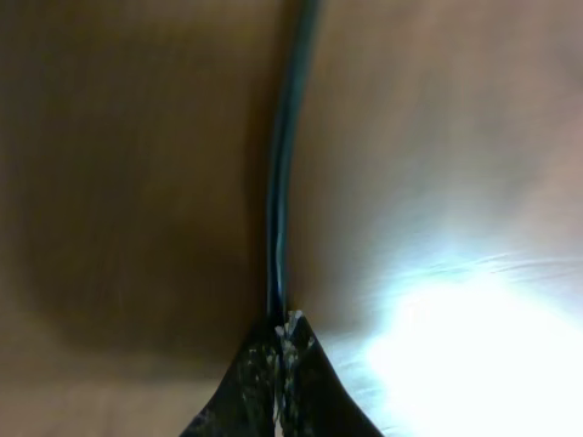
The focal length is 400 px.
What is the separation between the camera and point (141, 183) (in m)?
0.089

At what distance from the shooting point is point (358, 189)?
3.59 inches

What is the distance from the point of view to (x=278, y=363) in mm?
72

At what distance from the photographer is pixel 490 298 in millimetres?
99

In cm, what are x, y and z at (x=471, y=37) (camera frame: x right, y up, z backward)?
(3.8, 3.8, -8.4)

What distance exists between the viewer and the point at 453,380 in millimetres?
103

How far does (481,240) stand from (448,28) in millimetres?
48

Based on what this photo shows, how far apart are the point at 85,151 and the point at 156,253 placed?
28 mm

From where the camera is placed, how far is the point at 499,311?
0.326 ft

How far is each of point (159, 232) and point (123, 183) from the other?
0.014m

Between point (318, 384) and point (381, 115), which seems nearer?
point (318, 384)

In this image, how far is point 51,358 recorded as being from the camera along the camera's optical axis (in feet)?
0.324

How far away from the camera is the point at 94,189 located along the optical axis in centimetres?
8.9

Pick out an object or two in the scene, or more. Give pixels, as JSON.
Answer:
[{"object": "thin black cable", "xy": [281, 182]}]

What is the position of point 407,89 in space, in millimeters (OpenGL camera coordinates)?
(25, 28, -86)

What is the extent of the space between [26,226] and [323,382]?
7.8cm
